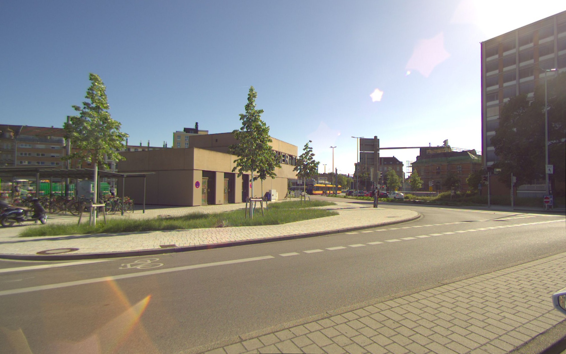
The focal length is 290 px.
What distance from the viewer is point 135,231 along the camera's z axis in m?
9.78

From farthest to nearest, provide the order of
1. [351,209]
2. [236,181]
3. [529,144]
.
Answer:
[529,144] > [236,181] > [351,209]

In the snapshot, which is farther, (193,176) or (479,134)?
(479,134)

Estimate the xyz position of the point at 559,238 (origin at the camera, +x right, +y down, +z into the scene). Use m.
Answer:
(7.68, 1.59, 8.13)

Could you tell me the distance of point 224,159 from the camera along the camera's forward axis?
26964mm

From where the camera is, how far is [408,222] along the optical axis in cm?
1252

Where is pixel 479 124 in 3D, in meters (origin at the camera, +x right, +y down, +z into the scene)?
(49.45, -13.30, 73.90)

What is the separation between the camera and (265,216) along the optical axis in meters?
12.4

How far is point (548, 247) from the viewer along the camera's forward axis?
6.89 meters

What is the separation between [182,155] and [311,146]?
11379 mm

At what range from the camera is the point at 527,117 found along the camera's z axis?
138 ft

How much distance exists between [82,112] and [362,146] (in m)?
21.4

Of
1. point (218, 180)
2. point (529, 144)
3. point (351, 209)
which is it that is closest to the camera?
point (351, 209)

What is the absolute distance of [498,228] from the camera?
10355 millimetres

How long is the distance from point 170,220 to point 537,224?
15.2 m

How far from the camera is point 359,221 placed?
466 inches

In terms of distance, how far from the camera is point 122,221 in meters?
11.3

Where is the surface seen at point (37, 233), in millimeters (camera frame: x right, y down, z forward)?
(-8460, 1774, 9931)

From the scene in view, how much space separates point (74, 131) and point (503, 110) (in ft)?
179

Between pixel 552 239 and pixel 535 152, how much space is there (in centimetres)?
4202

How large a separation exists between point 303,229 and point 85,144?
365 inches

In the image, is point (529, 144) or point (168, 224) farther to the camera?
point (529, 144)

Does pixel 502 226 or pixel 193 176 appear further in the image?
pixel 193 176
